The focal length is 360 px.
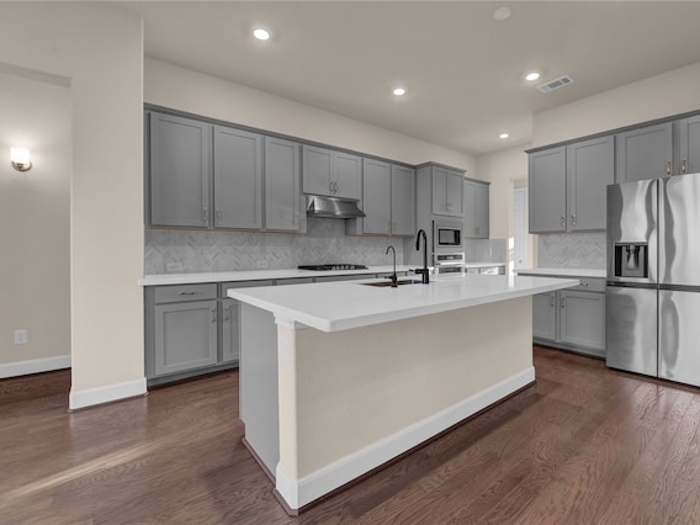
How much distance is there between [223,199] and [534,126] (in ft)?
13.2

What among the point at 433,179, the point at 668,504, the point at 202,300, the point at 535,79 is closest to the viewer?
the point at 668,504

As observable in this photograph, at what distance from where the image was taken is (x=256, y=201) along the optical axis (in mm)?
3874

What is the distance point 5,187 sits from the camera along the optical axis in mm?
3249

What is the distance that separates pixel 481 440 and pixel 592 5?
3213 mm

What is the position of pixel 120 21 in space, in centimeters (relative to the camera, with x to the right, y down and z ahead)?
(-175, -184, 280)

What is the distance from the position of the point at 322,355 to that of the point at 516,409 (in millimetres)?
1697

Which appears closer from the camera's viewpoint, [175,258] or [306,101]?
[175,258]

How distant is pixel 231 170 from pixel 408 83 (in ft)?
6.99

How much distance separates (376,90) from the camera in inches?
160

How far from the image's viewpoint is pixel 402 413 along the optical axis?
2.00 meters

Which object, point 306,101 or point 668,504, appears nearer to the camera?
point 668,504

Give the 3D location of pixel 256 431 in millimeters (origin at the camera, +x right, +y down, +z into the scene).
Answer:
(-504, 924, 1970)

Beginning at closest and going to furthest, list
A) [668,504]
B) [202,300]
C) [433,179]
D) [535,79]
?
[668,504] < [202,300] < [535,79] < [433,179]

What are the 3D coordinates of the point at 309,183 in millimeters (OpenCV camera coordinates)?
(-469, -942, 4270)

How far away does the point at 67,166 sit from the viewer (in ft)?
11.5

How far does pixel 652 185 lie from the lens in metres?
3.08

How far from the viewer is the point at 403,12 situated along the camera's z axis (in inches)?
108

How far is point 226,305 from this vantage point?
10.9ft

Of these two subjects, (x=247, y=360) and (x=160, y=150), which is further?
(x=160, y=150)

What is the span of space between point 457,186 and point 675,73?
2739 mm

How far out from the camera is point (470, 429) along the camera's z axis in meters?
2.26

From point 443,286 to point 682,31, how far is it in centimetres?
312
